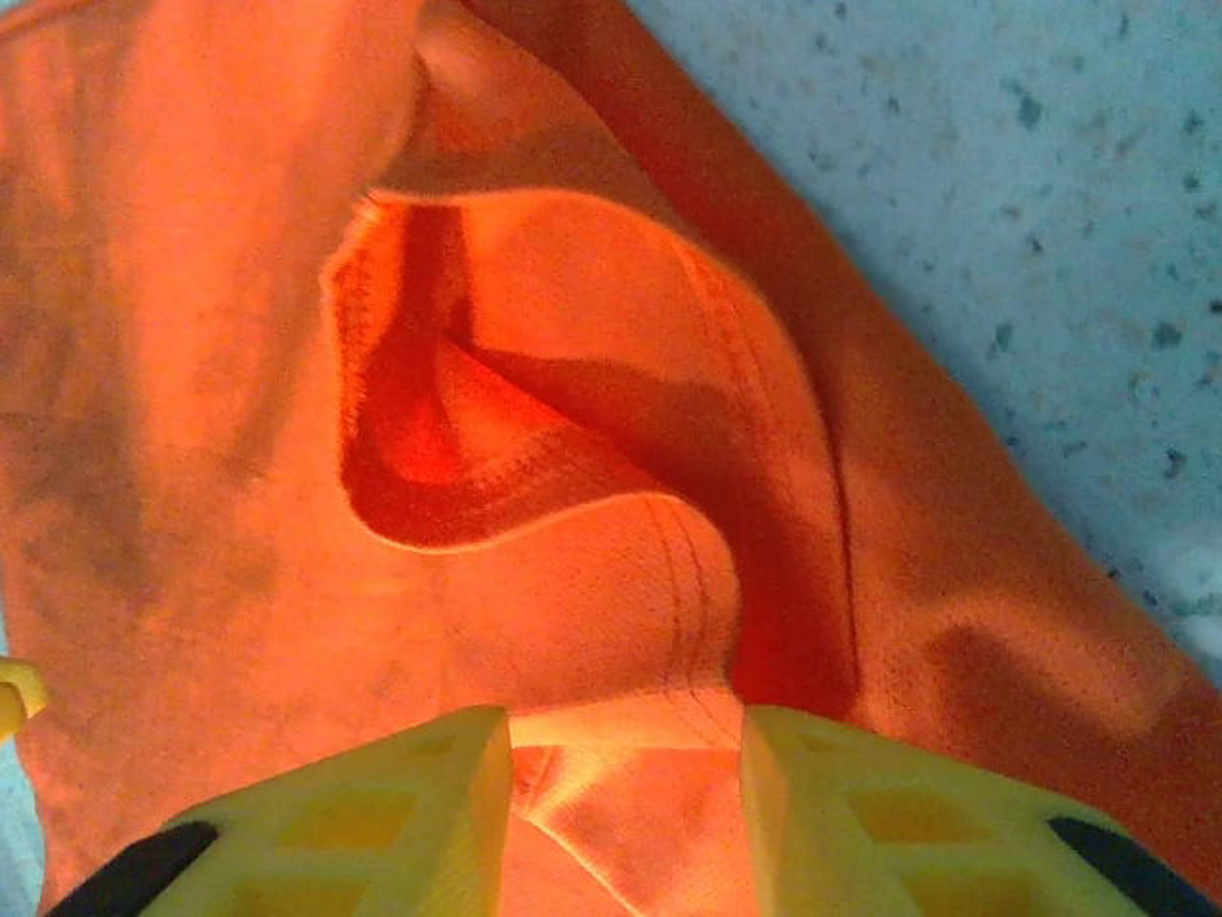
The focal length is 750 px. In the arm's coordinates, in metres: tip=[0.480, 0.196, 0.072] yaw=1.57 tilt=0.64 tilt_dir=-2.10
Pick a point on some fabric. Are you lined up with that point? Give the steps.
Fabric: pixel (443, 381)
Going straight down, the gripper lands at: (752, 639)
Error right in the image ≈ -0.063 m
Error up in the image ≈ 0.043 m
Image right, in the arm's axes = (cos(yaw), sin(yaw)) = (cos(1.57), sin(1.57)) = (0.001, 1.000)
Image up, in the arm's axes = (-sin(yaw), cos(yaw)) = (-1.000, 0.001)
Move = error right * image right + error up * image up = -0.063 * (0.001, 1.000) + 0.043 * (-1.000, 0.001) = (-0.043, -0.063) m
Goal = tip + move = (0.480, 0.196) + (-0.043, -0.063) = (0.437, 0.133) m
Distance to move = sqrt((-0.043)^2 + (-0.063)^2) = 0.076 m
Lined up (within 0.02 m)? 0.076 >= 0.02, so no
